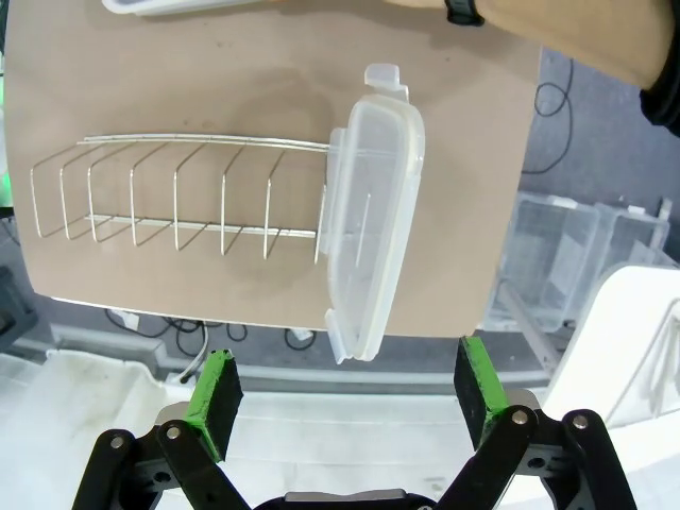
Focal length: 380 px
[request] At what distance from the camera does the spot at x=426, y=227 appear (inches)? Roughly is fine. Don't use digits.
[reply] Fifteen inches
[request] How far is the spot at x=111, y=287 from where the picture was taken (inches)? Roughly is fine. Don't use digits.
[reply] Sixteen inches
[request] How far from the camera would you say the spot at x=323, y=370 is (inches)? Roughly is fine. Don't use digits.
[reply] Sixty-one inches
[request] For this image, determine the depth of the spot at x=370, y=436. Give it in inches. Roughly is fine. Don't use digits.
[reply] Fifty-five inches
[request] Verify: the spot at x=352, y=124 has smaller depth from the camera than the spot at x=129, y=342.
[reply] Yes
